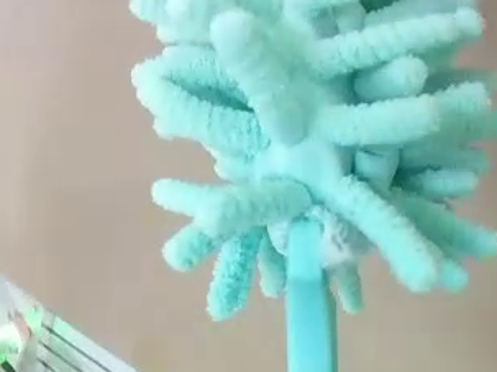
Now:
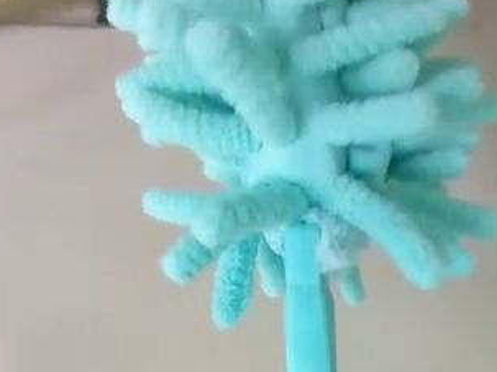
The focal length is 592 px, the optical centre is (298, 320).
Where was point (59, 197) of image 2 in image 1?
hidden
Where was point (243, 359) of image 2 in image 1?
hidden
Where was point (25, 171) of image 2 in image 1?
[138, 41]
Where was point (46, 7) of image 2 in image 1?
out of view
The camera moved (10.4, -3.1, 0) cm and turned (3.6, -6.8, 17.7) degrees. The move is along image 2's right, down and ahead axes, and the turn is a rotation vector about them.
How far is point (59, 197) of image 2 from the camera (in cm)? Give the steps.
Same point in image 1: hidden, so can't triangulate
Depth by eye: about 47.7 cm
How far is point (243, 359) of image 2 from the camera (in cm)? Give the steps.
Same point in image 1: hidden, so can't triangulate
Depth by eye: about 44.5 cm
